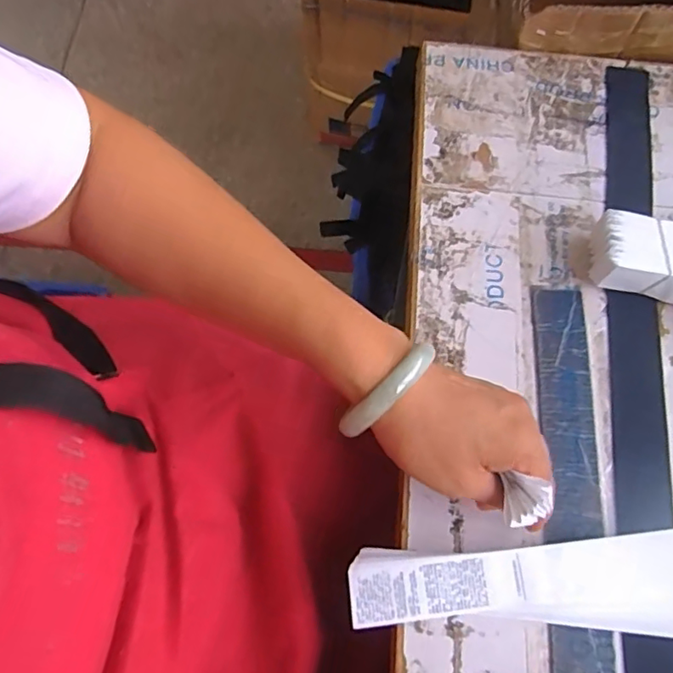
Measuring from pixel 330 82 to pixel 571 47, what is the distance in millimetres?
719

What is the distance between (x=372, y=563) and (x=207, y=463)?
12.5 cm

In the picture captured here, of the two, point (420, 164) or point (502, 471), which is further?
point (420, 164)

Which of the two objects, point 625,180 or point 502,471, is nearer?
point 502,471

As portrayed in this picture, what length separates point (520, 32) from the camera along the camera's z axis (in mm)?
477

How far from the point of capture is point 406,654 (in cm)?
33.2

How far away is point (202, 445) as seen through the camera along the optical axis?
0.38 m

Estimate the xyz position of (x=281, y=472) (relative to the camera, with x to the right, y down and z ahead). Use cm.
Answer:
(-3.6, 9.3, 39.2)

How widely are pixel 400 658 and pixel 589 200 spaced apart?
361 millimetres

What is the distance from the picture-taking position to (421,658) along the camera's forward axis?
331mm

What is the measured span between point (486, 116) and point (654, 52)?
0.574 feet

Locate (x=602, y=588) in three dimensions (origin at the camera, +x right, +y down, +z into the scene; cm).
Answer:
(15.7, 14.8, 32.0)

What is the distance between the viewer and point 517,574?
322mm

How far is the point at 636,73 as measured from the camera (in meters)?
0.49

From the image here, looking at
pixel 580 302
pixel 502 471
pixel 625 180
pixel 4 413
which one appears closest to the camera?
pixel 4 413

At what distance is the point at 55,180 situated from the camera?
0.993 ft

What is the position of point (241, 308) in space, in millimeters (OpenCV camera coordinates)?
(-53, -16, 325)

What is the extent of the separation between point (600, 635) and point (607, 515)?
0.07 m

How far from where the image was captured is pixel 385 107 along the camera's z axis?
3.310 feet

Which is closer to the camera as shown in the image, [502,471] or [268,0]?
[502,471]

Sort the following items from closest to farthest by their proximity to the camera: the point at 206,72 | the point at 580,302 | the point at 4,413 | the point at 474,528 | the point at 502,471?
1. the point at 4,413
2. the point at 502,471
3. the point at 474,528
4. the point at 580,302
5. the point at 206,72

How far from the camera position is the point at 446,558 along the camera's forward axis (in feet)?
1.08

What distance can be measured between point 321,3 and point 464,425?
3.169ft
